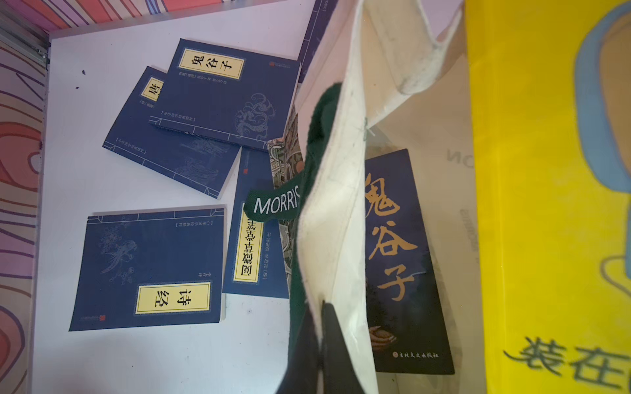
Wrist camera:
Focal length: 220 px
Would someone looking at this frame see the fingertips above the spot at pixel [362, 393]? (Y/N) Y
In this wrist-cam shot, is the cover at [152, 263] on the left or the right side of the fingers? left
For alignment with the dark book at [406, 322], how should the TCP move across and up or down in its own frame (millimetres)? 92 mm to the right, 124 mm down
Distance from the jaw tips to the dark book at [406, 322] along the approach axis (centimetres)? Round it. about 8 cm
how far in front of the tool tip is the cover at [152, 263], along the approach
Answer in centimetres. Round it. about 16 cm
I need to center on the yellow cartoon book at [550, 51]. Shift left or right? right
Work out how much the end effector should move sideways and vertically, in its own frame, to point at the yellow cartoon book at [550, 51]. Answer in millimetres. 79 mm to the right, 95 mm up
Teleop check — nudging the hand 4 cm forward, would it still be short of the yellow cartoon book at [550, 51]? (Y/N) N
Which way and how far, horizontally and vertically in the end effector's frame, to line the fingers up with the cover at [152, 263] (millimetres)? 215 mm to the left, 119 mm down
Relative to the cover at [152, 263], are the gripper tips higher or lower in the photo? lower
